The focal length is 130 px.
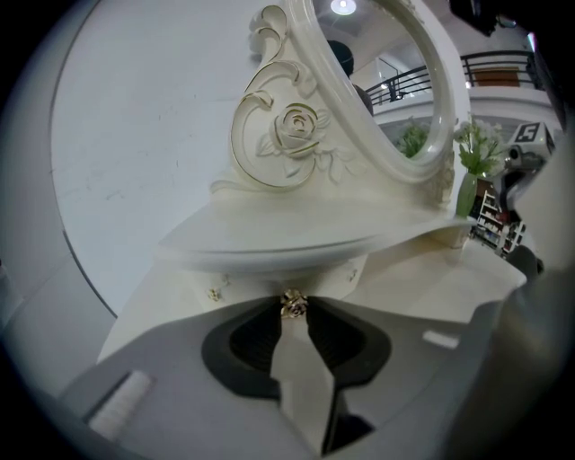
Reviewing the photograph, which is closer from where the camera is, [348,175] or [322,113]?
[322,113]

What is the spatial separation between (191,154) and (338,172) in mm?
231

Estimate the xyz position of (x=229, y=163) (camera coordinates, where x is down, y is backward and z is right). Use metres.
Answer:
(-0.087, -0.157, -0.077)

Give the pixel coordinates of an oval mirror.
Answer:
(387,80)

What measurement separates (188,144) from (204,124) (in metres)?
0.039

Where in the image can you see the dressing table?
(432,278)

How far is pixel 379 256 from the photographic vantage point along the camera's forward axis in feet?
0.705

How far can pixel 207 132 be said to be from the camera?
16.1cm

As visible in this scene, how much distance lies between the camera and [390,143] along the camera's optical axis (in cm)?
17.8

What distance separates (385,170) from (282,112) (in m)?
0.200

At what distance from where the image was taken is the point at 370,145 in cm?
17.7

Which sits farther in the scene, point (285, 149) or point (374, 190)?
point (374, 190)

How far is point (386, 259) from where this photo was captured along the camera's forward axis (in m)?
0.212

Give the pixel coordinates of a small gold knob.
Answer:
[294, 304]

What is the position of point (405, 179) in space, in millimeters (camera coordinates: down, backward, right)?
(-108, -220, 242)

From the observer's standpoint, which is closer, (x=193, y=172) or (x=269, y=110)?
(x=269, y=110)

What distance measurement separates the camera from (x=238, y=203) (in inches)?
6.84

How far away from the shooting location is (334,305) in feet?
0.267

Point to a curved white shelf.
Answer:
(269,239)

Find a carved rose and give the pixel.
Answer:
(292, 130)

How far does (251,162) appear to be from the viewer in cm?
15.8

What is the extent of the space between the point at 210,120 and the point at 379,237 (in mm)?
266
